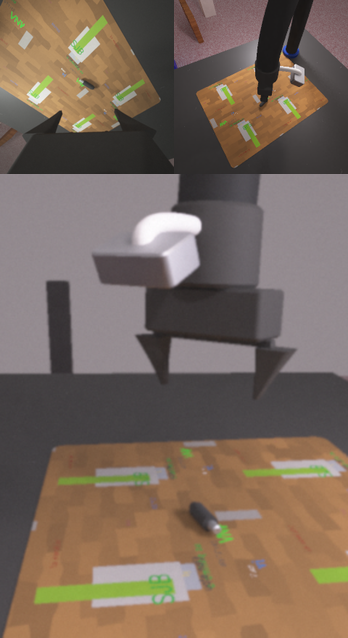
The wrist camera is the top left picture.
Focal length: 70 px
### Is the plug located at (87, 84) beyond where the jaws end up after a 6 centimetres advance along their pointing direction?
yes

